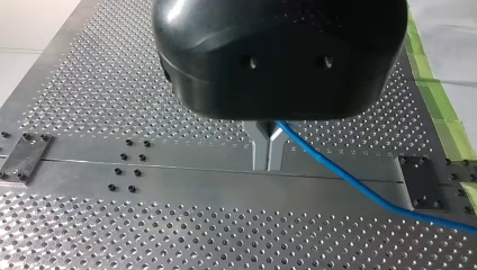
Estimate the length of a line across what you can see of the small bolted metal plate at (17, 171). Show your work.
Real size ≈ 9.3 cm
Opposite edges: (11, 182), (37, 134)
Size in the image = √((37 − 11)² + (182 − 134)²) = 55 px
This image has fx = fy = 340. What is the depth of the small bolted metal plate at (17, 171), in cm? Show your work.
Distance = focal length × real size ÷ size in the image = 340 × 9.3 ÷ 55 = 57.5 cm
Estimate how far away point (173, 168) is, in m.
0.54
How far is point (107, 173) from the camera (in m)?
0.53
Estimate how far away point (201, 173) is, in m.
0.54
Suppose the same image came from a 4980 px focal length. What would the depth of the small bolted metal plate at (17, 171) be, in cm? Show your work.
Distance = focal length × real size ÷ size in the image = 4980 × 9.3 ÷ 55 = 842.1 cm
